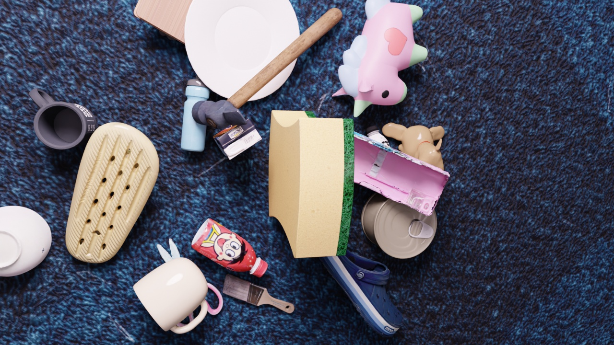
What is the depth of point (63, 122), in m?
0.651
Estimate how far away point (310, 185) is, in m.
0.667
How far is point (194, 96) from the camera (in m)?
0.733
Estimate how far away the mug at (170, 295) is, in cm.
74.3
